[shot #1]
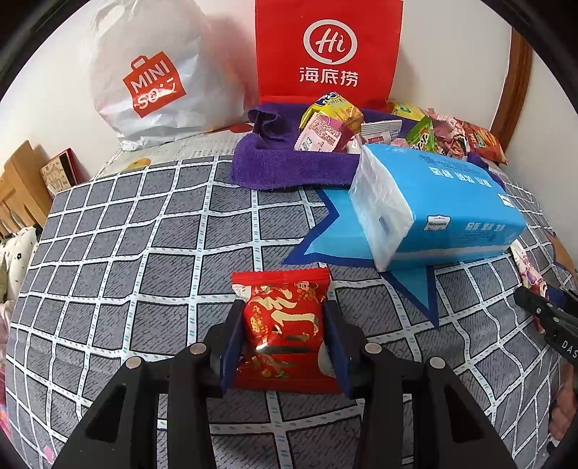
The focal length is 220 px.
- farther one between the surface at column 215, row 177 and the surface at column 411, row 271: surface at column 215, row 177
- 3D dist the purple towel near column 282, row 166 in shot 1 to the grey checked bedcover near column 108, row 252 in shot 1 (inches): 6.7
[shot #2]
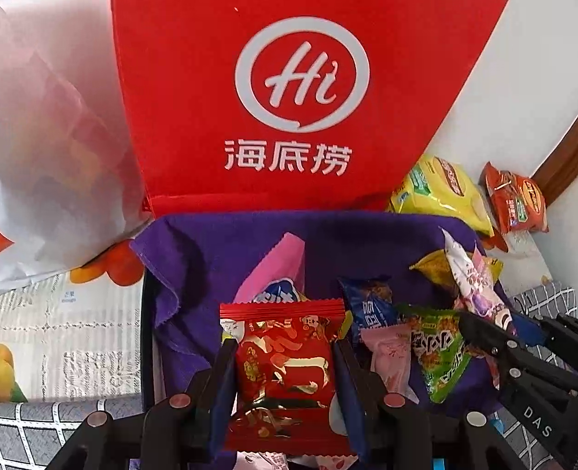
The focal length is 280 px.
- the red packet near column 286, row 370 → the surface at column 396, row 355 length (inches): 5.5
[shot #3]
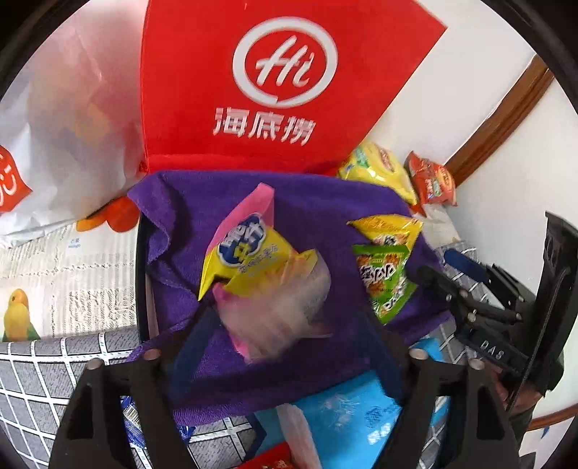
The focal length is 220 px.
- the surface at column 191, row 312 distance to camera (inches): 6.3
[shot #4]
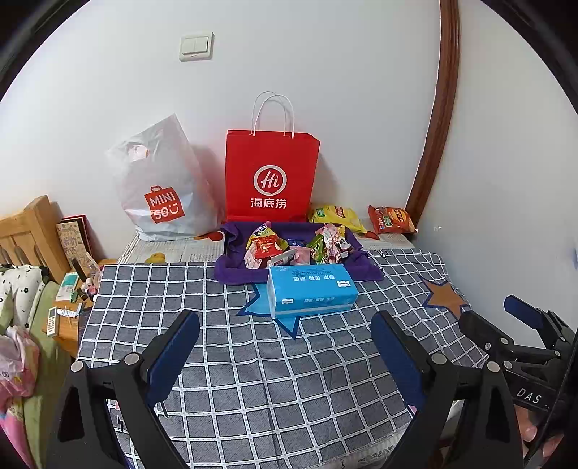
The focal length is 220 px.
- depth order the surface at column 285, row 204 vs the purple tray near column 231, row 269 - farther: surface at column 285, row 204
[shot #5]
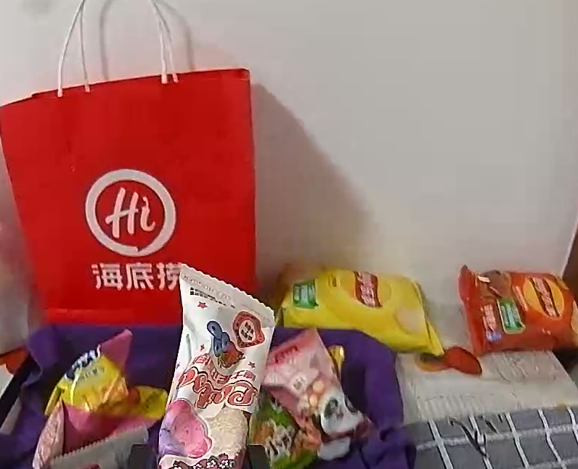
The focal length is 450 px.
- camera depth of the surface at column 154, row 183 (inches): 14.8
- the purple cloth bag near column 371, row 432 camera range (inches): 12.2
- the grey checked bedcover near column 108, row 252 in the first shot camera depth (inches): 5.8
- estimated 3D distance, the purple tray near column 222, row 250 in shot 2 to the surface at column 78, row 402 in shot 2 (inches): 6.9
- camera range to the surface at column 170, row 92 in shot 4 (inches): 16.8
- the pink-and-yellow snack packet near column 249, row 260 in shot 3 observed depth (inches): 5.4
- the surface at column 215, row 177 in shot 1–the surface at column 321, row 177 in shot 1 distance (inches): 4.0
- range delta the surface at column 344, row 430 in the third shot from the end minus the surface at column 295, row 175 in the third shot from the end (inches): -5.3
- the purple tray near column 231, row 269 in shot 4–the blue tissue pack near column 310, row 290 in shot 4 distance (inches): 6.3
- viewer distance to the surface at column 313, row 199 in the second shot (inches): 9.6
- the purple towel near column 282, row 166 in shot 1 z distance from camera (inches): 6.9
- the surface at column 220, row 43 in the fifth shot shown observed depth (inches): 16.9
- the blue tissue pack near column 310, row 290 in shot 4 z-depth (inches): 14.9
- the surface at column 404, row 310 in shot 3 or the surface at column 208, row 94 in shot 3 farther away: surface at column 404, row 310 in shot 3
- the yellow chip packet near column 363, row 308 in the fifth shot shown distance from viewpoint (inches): 18.4
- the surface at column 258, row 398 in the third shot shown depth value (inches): 4.8
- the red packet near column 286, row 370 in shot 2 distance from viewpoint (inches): 3.6
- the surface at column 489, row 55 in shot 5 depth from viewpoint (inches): 17.9
